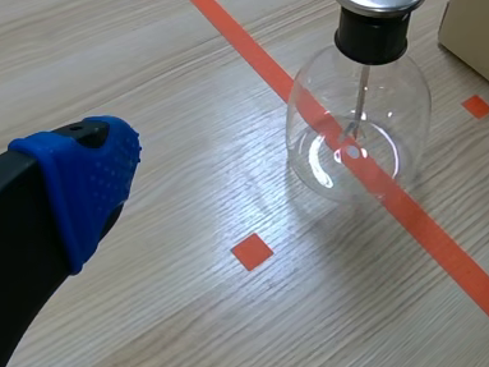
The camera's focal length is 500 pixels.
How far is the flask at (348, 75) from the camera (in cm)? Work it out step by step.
Physical size ≈ 7.9 cm
Edges: (297, 72), (425, 82)
Apparent size = √((425 − 297)² + (82 − 72)²) = 128 px
Depth = focal length × physical size / apparent size = 500 × 7.9 / 128 = 30.9 cm
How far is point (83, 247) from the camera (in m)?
0.095
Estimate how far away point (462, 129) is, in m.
0.392
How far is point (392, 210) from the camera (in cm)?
34.4
